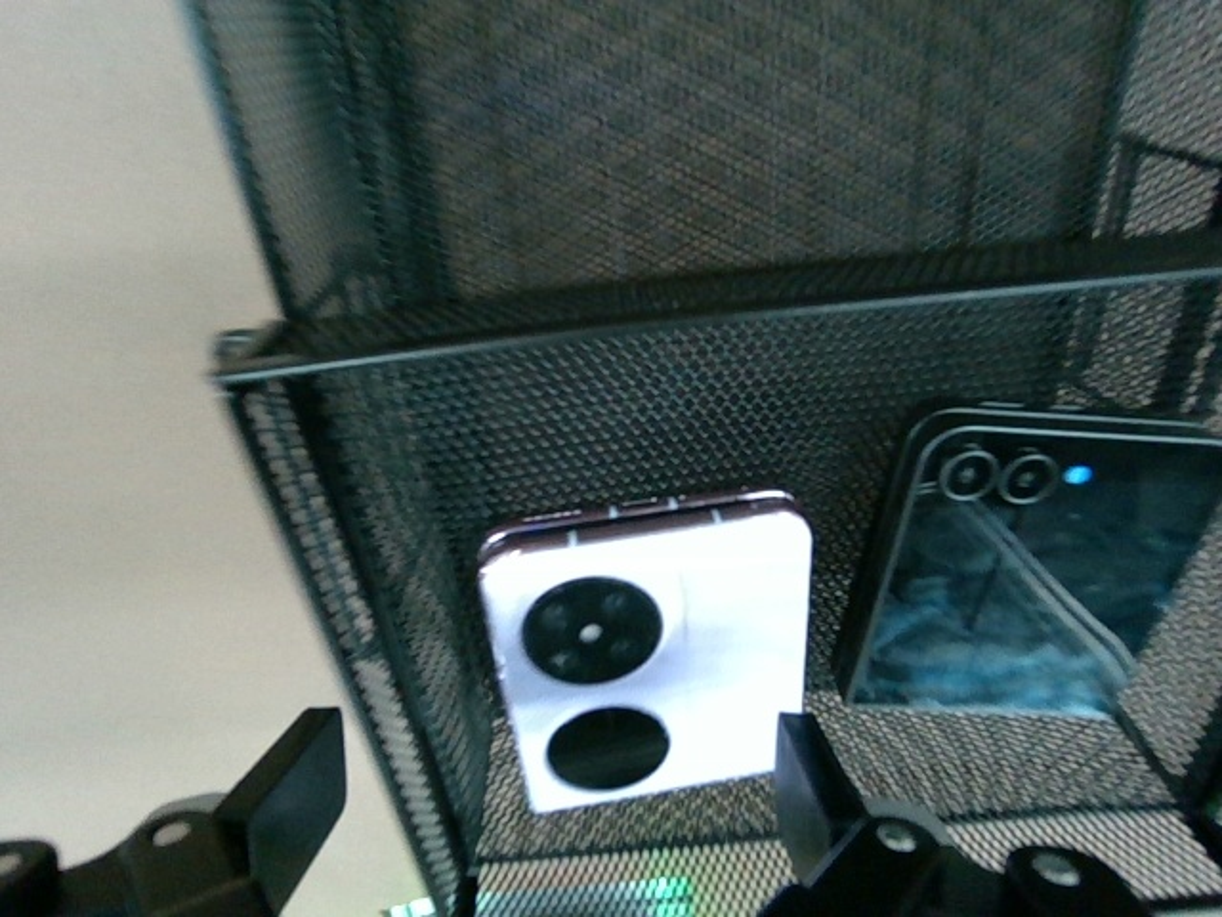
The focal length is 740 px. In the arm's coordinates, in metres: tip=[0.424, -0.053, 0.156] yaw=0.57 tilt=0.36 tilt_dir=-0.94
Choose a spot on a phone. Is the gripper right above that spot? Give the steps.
Phone: at (646, 619)
Spot straight below the gripper: (568, 683)
Offset right in the image ≈ 0.019 m
Offset up in the image ≈ 0.018 m
Image right, in the arm's axes = (cos(yaw), sin(yaw)) = (cos(0.57), sin(0.57)) = (0.842, 0.540)
Image up, in the arm's axes = (-sin(yaw), cos(yaw)) = (-0.540, 0.842)
Move = offset right × image right + offset up × image up = 0.019 × (0.842, 0.540) + 0.018 × (-0.540, 0.842) = (0.006, 0.025) m
Target = tip + move = (0.424, -0.053) + (0.006, 0.025) = (0.430, -0.028) m
Distance to move = √(0.006² + 0.025²) = 0.026 m
Lined up (within 0.02 m)? 0.026 ≥ 0.02, so no
